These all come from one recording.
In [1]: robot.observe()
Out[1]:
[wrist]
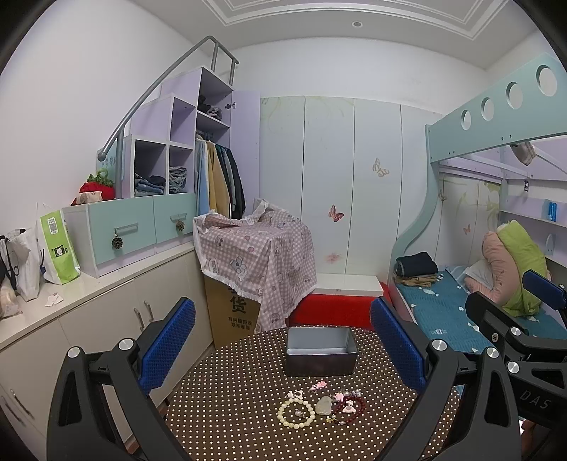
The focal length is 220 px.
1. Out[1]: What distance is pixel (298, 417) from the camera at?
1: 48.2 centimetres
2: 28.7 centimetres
2
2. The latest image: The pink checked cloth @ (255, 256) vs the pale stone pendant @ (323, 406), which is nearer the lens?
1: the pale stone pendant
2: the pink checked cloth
1
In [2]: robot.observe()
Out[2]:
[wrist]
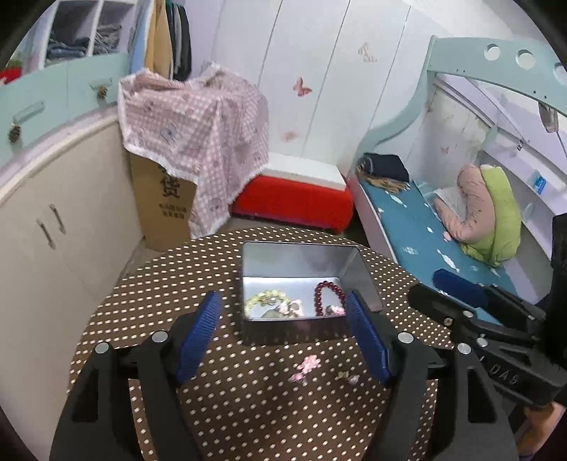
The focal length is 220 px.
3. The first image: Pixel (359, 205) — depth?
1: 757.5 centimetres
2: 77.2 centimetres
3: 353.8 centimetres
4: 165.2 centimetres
4
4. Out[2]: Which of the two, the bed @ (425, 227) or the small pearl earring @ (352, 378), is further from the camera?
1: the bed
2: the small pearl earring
1
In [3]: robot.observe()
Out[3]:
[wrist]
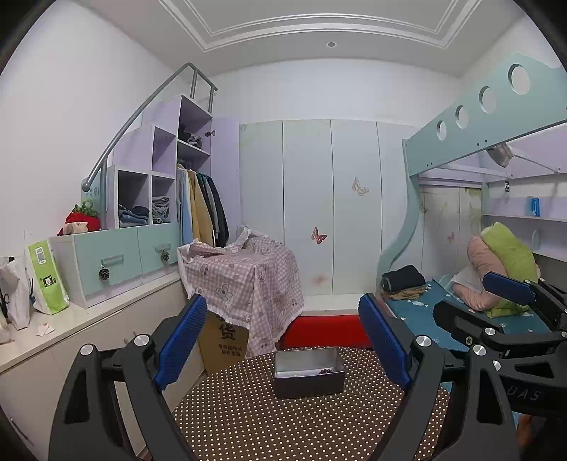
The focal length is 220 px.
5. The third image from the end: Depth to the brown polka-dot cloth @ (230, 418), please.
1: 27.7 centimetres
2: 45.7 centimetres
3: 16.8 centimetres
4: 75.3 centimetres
1
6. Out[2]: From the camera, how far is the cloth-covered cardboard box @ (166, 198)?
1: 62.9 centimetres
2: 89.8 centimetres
2
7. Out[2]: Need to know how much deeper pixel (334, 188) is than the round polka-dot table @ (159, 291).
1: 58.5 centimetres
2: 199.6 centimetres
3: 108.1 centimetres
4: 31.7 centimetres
3
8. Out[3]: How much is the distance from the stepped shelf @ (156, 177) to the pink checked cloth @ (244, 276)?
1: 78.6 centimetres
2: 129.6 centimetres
1
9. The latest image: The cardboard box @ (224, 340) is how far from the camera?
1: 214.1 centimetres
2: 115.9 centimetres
2
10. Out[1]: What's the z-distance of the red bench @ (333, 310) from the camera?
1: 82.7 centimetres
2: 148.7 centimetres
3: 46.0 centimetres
2
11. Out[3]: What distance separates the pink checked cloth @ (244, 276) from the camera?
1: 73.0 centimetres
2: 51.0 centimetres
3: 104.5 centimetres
3
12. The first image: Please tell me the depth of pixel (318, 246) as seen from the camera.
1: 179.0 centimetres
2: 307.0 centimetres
1
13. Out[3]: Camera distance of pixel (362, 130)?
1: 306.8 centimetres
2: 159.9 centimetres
2
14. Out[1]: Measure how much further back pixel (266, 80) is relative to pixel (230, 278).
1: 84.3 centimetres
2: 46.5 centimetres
2
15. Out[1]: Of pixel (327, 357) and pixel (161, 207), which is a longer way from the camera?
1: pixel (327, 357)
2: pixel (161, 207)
2
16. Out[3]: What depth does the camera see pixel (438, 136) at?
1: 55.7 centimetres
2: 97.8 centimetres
2
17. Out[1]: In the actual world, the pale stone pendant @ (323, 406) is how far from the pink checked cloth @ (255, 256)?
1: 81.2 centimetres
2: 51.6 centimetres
1
